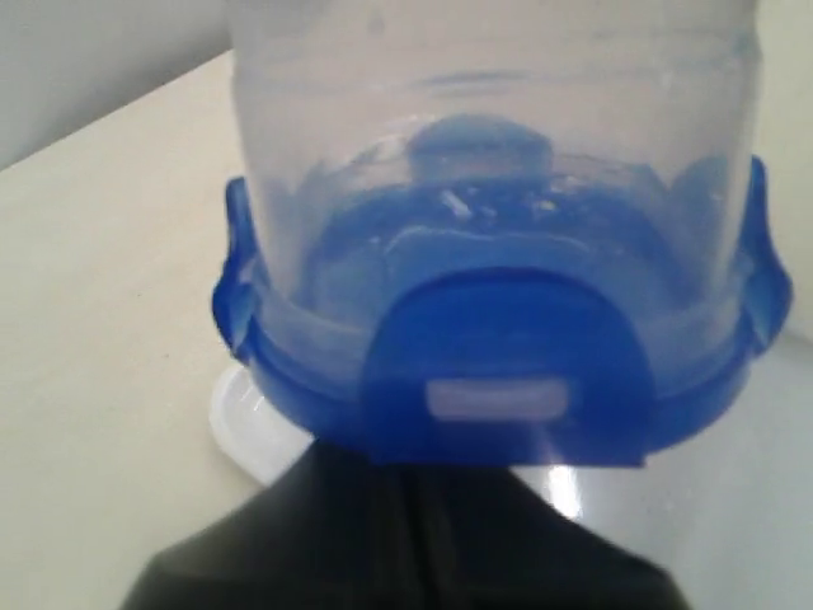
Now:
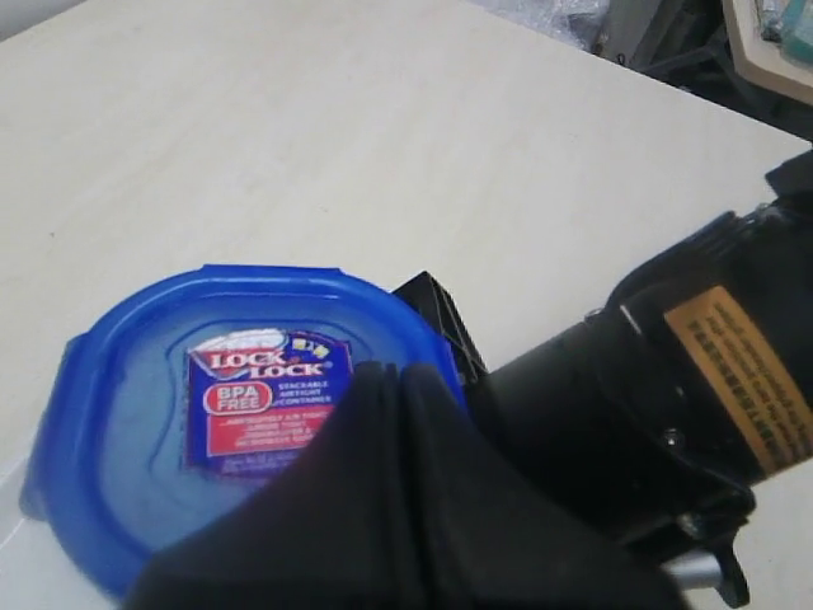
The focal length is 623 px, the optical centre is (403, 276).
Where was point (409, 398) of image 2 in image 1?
on the gripper
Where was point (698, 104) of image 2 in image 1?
out of view
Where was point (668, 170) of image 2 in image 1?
out of view
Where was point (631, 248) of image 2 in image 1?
out of view
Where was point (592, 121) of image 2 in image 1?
out of view
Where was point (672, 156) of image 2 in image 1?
out of view
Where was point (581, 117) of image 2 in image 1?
out of view
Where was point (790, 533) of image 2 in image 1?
out of view
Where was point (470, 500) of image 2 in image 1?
on the gripper
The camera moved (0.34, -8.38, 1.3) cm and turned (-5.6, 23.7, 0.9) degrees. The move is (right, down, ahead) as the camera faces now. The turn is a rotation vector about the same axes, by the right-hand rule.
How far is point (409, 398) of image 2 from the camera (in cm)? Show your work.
Match in image 1: it moves with the camera, so can't triangulate
Depth ≈ 10.1 cm
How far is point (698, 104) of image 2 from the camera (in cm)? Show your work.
Match in image 1: out of view, so can't triangulate
Depth ≈ 61.0 cm
